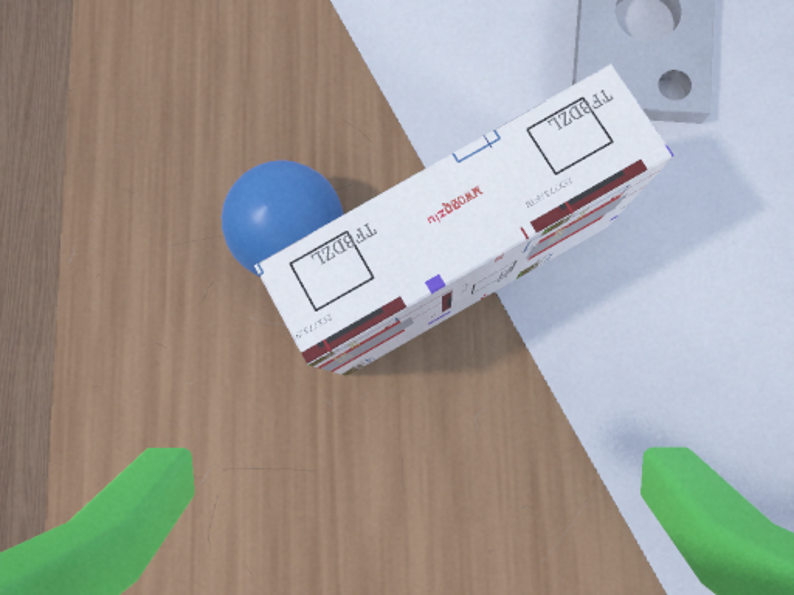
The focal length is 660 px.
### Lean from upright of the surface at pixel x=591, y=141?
90 deg.

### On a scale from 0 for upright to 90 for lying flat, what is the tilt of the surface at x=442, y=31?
90 deg.

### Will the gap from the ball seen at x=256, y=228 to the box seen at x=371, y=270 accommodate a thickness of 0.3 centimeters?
Yes.

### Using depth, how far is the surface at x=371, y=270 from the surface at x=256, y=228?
7.7 centimeters.

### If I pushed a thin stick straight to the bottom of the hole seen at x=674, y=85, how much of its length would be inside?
1.0 centimeters.

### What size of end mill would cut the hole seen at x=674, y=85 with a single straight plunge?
1.6 centimeters.

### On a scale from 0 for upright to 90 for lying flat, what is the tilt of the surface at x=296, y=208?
65 deg.

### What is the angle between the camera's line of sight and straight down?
10 deg.

